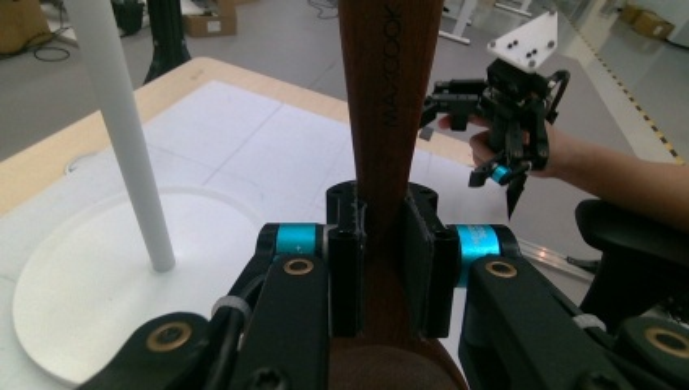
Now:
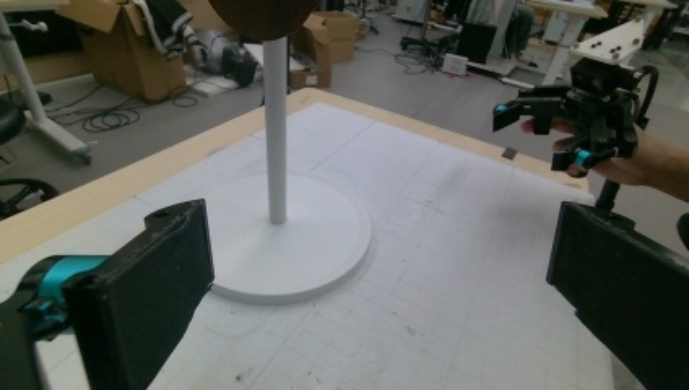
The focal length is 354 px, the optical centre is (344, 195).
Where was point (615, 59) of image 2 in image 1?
[531, 66]
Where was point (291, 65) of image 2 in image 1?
[187, 10]
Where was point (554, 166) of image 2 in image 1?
[472, 182]
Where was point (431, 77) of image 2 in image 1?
hidden
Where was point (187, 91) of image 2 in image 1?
[53, 40]
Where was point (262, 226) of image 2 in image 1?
[143, 278]
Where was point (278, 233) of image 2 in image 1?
[165, 284]
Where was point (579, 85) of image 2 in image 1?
[495, 85]
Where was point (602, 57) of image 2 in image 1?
[518, 63]
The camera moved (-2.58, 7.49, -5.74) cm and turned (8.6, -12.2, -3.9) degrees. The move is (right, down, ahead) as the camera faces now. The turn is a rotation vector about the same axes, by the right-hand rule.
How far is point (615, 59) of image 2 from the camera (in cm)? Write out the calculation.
Same point in image 1: (531, 66)
Lens distortion: small
Corrected for the turn = (531, 66) rotated by (-8.6, 12.2, 3.9) degrees = (638, 126)
Disparity in y = 126 − 59 = 67 px
Pixels from centre = 126 − 195 = -69 px
Depth = (focal length × move down − pixels from centre × move ahead) ÷ disparity = (354 × 7.49 − (-69) × (-5.74)) ÷ 67 = (2651.46 − 396.06) ÷ 67 = 2255.4 ÷ 67 = 33.7 cm
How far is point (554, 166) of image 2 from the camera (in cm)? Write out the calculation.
Same point in image 1: (472, 182)
Lens distortion: small
Corrected for the turn = (472, 182) rotated by (-8.6, 12.2, 3.9) degrees = (566, 250)
Disparity in y = 250 − 166 = 84 px
Pixels from centre = 250 − 195 = 55 px
Depth = (focal length × move down − pixels from centre × move ahead) ÷ disparity = (354 × 7.49 − 55 × (-5.74)) ÷ 84 = (2651.46 − (-315.7)) ÷ 84 = 2967.16 ÷ 84 = 35.3 cm
